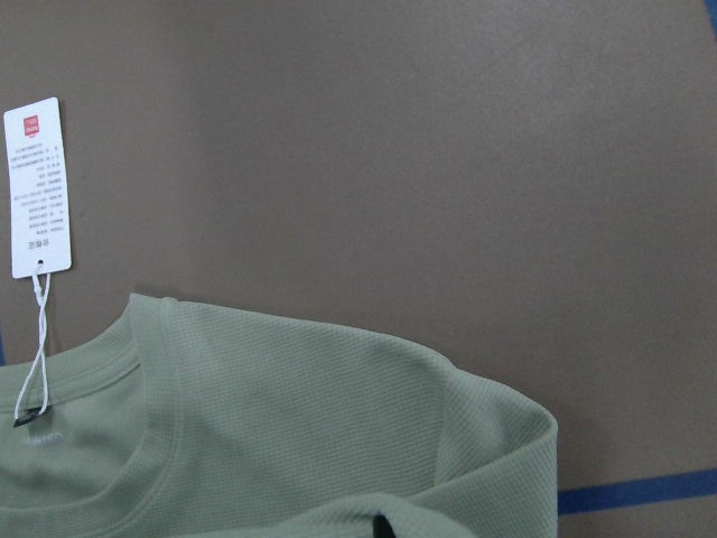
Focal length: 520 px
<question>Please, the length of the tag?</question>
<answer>4.0 inches</answer>
